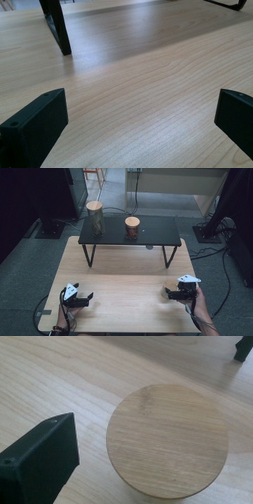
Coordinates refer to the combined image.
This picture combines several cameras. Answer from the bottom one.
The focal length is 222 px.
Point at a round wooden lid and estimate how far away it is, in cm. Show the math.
Pixel: (167, 438)
Opposite edges: (106, 441), (228, 441)
Size in pixels = 228 − 106 = 122 px
Actual size ≈ 6.5 cm
Distance = focal length × actual size ÷ size in pixels = 222 × 6.5 ÷ 122 = 11.8 cm
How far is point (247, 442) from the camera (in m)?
0.217
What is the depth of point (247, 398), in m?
0.239
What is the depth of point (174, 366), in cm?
25.2
